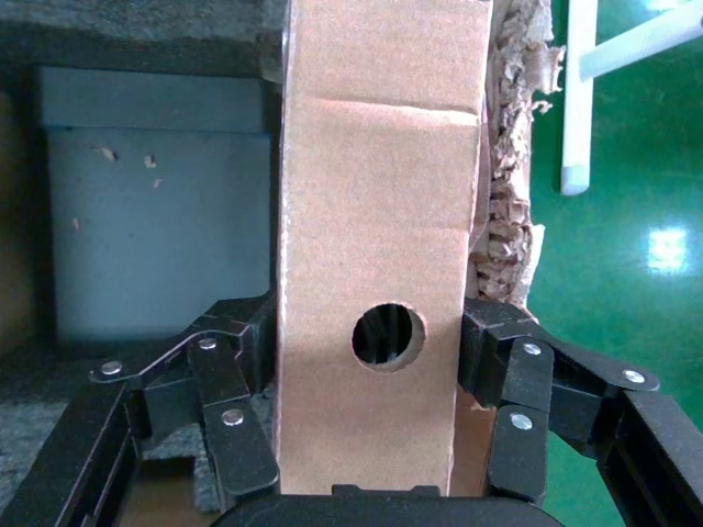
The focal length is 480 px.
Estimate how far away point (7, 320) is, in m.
0.35
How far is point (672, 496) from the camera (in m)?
0.08
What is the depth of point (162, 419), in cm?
10.7
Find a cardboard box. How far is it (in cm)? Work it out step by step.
Pixel: (387, 55)
Opposite edges: (280, 240), (467, 251)
Span in the image = sqrt((467 - 280)^2 + (251 - 240)^2) = 187 px
True span: about 5.1 cm
Distance = focal length * true span / span in the image = 480 * 5.1 / 187 = 13.1 cm
